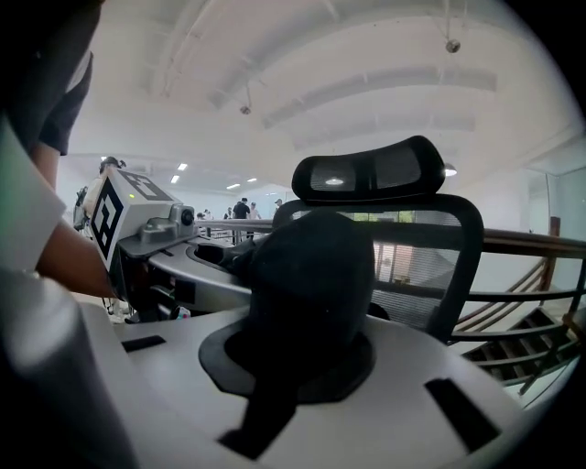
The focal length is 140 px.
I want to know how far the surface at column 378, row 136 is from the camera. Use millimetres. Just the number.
3100
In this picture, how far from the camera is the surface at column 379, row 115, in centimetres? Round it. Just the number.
240
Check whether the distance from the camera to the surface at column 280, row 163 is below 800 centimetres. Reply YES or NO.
YES
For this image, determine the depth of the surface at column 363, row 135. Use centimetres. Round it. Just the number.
321
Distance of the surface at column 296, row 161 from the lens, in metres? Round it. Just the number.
5.03
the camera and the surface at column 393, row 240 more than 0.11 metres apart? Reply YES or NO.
YES
